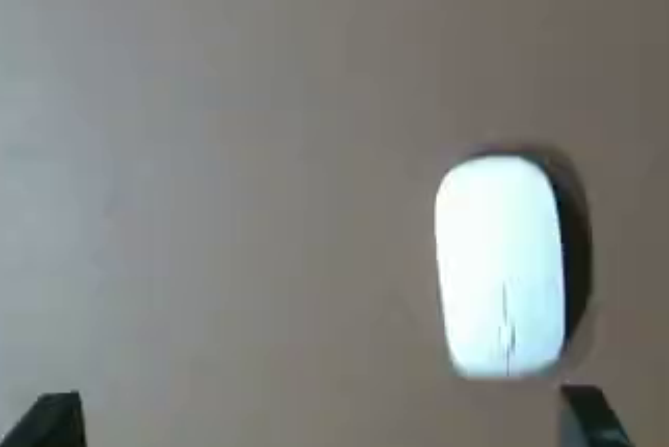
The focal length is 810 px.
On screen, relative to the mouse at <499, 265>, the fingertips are lower.
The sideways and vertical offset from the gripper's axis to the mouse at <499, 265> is 7 cm right and 4 cm down.
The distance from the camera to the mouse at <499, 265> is 38 cm.
